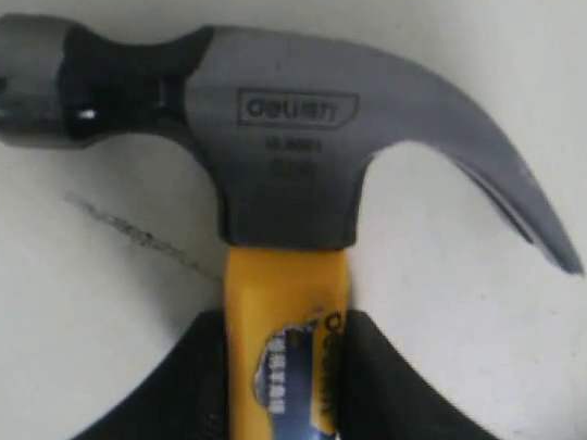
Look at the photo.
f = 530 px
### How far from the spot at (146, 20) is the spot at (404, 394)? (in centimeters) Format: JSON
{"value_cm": 8.2}

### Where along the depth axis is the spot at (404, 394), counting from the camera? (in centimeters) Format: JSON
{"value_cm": 8.3}

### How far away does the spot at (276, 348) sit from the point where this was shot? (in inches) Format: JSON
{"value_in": 3.7}

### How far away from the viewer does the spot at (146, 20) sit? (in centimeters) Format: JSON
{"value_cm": 10.3}

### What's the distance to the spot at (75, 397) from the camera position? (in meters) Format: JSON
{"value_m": 0.126}

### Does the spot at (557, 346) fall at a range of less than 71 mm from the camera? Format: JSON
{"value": false}

